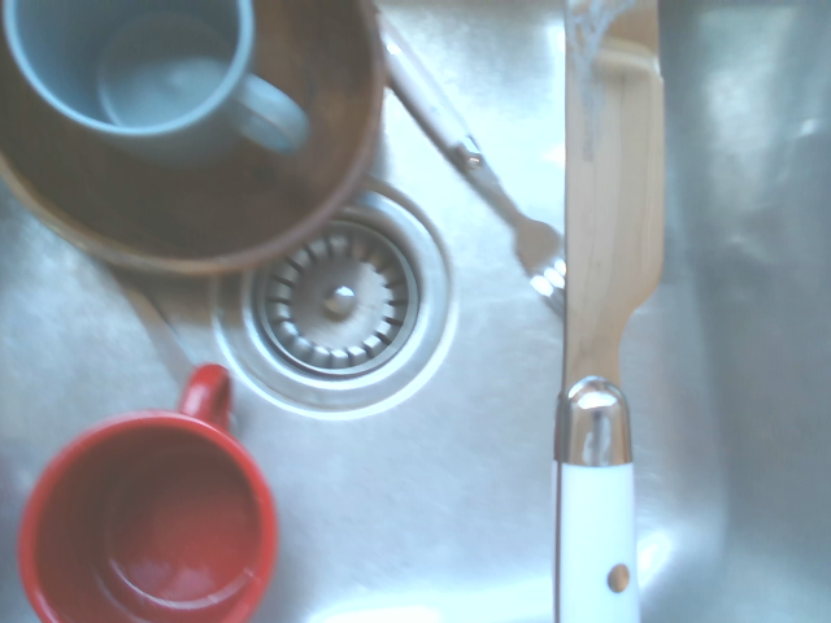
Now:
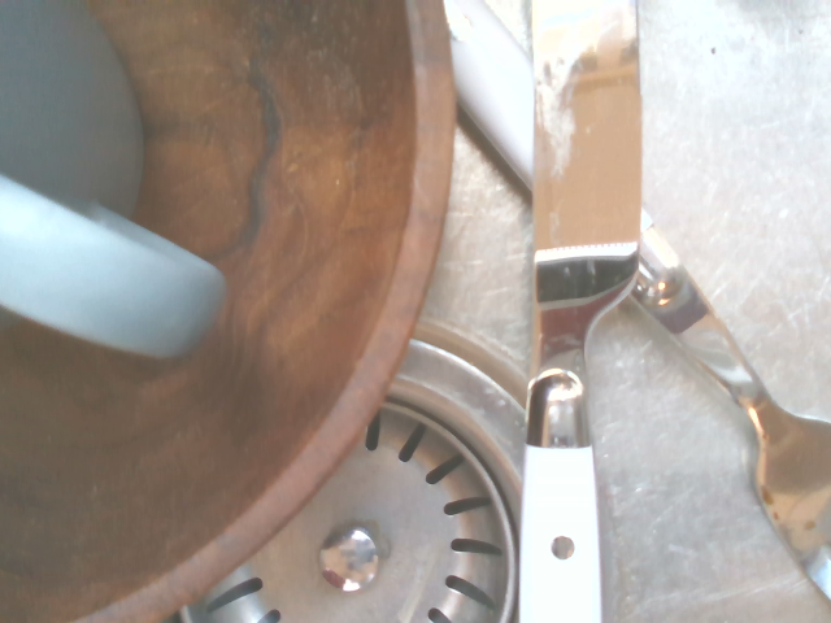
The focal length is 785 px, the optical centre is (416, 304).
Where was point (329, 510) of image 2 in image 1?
[328, 280]
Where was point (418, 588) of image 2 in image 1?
[371, 315]
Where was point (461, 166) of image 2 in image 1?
[391, 115]
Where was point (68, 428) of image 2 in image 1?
[220, 219]
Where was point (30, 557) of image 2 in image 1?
[213, 258]
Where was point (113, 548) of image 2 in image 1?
[251, 249]
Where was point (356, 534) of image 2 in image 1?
[341, 291]
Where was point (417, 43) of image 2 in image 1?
[374, 53]
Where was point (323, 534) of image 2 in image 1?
[326, 291]
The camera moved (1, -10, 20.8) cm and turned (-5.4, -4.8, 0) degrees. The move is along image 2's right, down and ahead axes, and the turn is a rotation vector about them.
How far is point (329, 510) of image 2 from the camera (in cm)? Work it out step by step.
Same point in image 1: (328, 280)
Lens distortion: small
Corrected for the turn = (328, 280) rotated by (5.4, 4.8, 0) degrees = (394, 206)
Parallax in y = 206 − 510 = -304 px
Pixels from centre = 206 − 304 = -98 px
Depth = (focal length × move down − pixels from centre × move ahead) / parallax = (785 × (-10) − (-98) × 20.8) / (-304) = (-7850 − (-2038.4)) / (-304) = -5811.6 / (-304) = 19.1 cm
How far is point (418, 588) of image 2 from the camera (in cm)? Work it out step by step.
Same point in image 1: (371, 315)
Lens distortion: small
Corrected for the turn = (371, 315) rotated by (5.4, 4.8, 0) degrees = (437, 241)
Parallax in y = 241 − 588 = -347 px
Pixels from centre = 241 − 304 = -63 px
Depth = (focal length × move down − pixels from centre × move ahead) / parallax = (785 × (-10) − (-63) × 20.8) / (-347) = (-7850 − (-1310.4)) / (-347) = -6539.6 / (-347) = 18.8 cm
